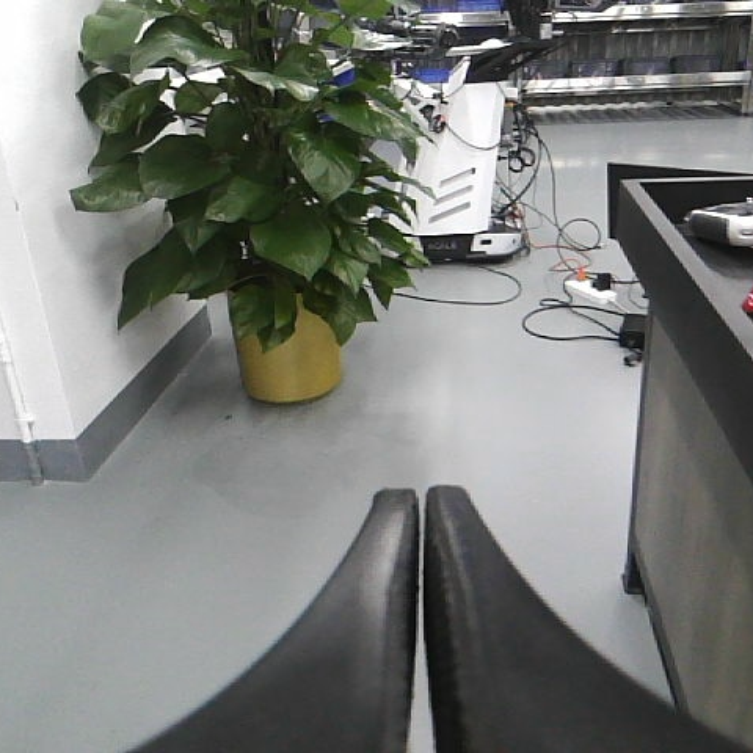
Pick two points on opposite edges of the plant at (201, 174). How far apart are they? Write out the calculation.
Physical size ≈ 72.5 cm
Edges: (96, 174), (397, 174)
Size in the image = 397 - 96 = 301 px
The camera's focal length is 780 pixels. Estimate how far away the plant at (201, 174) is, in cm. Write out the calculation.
Depth = focal length × physical size / size in the image = 780 × 72.5 / 301 = 187.9 cm
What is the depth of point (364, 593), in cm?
8.5
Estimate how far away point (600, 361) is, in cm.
243.9
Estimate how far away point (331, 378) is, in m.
2.258
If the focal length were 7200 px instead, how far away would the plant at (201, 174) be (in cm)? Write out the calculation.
Depth = focal length × physical size / size in the image = 7200 × 72.5 / 301 = 1734.2 cm
